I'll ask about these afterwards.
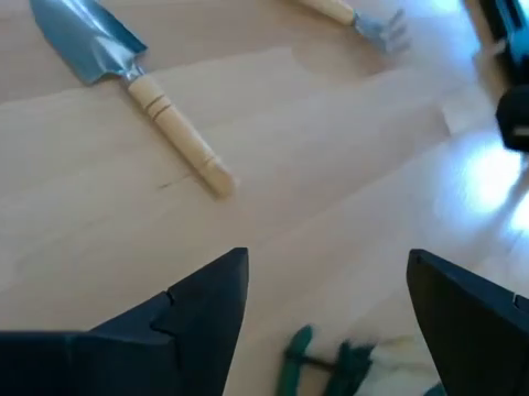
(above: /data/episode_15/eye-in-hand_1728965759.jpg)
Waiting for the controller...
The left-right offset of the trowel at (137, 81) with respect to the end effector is four inches left.
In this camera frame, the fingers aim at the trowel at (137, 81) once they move up.
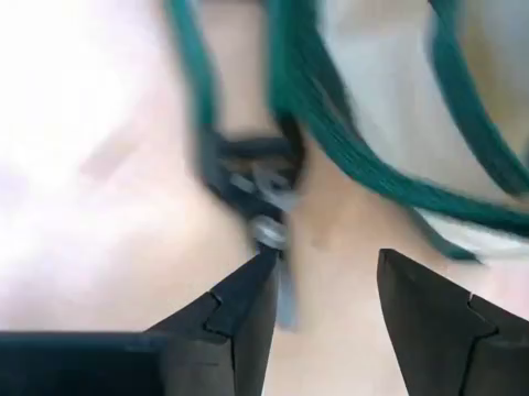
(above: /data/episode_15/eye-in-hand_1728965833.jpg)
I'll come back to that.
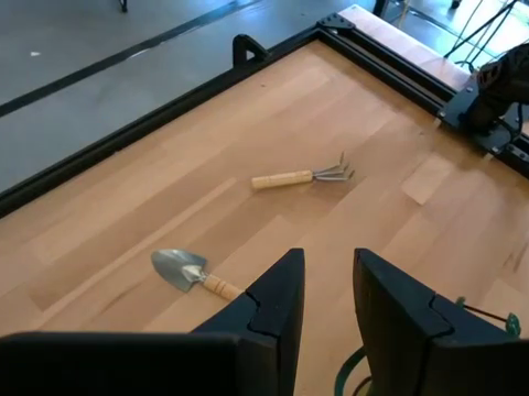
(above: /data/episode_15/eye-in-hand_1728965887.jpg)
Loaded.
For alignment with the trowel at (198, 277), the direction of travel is left.
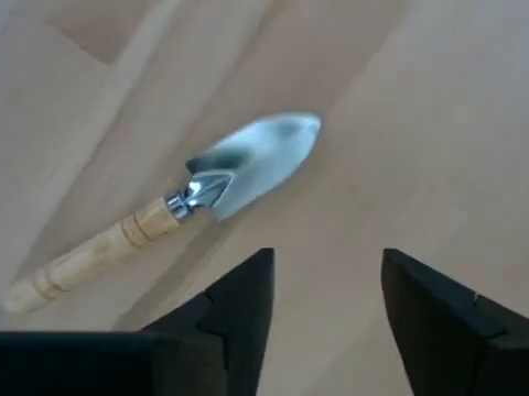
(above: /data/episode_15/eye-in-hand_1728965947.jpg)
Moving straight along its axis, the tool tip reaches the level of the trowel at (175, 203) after three inches.
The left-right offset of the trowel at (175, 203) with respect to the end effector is three inches left.
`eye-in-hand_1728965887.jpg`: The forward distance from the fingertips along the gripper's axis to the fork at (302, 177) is seventeen inches.
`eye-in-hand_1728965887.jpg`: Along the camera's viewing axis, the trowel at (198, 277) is eighteen inches out.
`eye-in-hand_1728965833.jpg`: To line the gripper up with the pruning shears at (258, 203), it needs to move one inch left.
